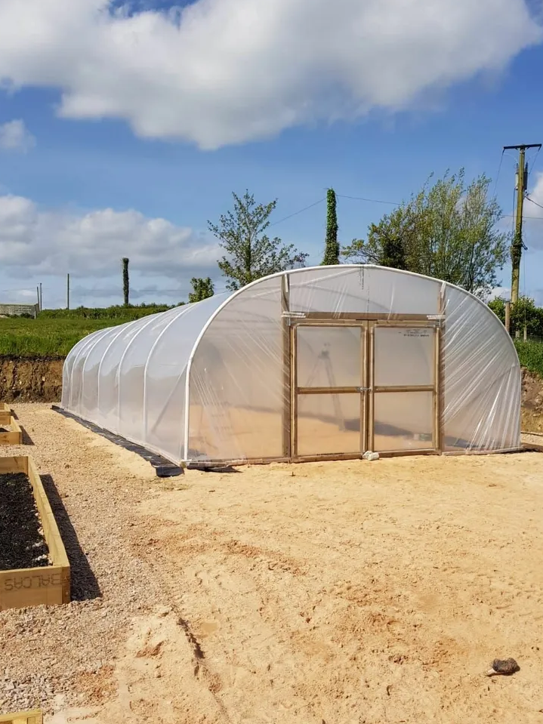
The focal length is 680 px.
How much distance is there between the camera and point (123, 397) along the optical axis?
1365cm

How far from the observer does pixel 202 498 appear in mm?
7907

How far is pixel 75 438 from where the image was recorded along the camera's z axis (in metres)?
13.7

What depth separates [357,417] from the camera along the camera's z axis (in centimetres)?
1081

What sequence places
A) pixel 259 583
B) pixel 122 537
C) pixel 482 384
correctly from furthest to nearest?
pixel 482 384 → pixel 122 537 → pixel 259 583

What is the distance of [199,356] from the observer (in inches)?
389

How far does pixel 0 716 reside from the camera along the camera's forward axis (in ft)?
8.84

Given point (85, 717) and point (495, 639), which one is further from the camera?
point (495, 639)

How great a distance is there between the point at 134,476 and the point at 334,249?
2089 cm

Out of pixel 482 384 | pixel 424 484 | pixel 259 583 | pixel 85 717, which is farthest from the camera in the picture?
pixel 482 384

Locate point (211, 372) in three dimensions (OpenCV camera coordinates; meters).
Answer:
(-0.88, 0.16, 9.92)

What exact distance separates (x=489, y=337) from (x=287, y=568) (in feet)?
24.1

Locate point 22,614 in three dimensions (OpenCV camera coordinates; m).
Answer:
(-1.64, 1.66, 4.45)

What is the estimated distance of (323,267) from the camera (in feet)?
35.4

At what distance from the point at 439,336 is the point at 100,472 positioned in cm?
579

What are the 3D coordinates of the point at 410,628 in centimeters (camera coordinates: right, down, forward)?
(90, 172, 437)

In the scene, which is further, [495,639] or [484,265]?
[484,265]

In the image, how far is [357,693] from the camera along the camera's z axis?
3.61 metres

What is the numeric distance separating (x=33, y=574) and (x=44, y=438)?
964 centimetres

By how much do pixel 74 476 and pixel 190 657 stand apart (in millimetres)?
5874

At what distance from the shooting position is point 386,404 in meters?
11.0

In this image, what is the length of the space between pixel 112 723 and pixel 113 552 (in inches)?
106

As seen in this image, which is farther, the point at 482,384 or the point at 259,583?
the point at 482,384
